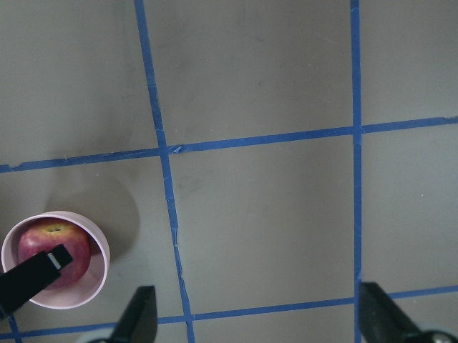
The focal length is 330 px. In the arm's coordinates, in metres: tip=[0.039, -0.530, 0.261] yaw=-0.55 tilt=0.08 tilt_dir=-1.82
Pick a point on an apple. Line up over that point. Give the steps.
Apple: pixel (48, 232)
Where the gripper would land: (236, 181)
Offset right in the image ≈ -0.213 m
Offset up in the image ≈ -0.040 m
Image right, in the arm's axes = (cos(yaw), sin(yaw)) = (cos(-0.55), sin(-0.55)) = (0.853, -0.523)
Image up, in the arm's axes = (-sin(yaw), cos(yaw)) = (0.523, 0.853)
Move = offset right * image right + offset up * image up = -0.213 * (0.853, -0.523) + (-0.040) * (0.523, 0.853) = (-0.203, 0.077) m
Goal = tip + move = (0.039, -0.530) + (-0.203, 0.077) = (-0.164, -0.453) m
Distance to move = sqrt((-0.203)^2 + 0.077^2) = 0.217 m
Lined up to begin with (within 0.02 m)? 0.217 >= 0.02, so no
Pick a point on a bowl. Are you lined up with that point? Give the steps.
Bowl: pixel (74, 296)
Where the gripper would land: (236, 181)
Offset right in the image ≈ -0.204 m
Offset up in the image ≈ -0.131 m
Image right, in the arm's axes = (cos(yaw), sin(yaw)) = (cos(-0.55), sin(-0.55)) = (0.853, -0.523)
Image up, in the arm's axes = (-sin(yaw), cos(yaw)) = (0.523, 0.853)
Move = offset right * image right + offset up * image up = -0.204 * (0.853, -0.523) + (-0.131) * (0.523, 0.853) = (-0.243, -0.005) m
Goal = tip + move = (0.039, -0.530) + (-0.243, -0.005) = (-0.204, -0.535) m
Distance to move = sqrt((-0.243)^2 + (-0.005)^2) = 0.243 m
Lined up (within 0.02 m)? 0.243 >= 0.02, so no
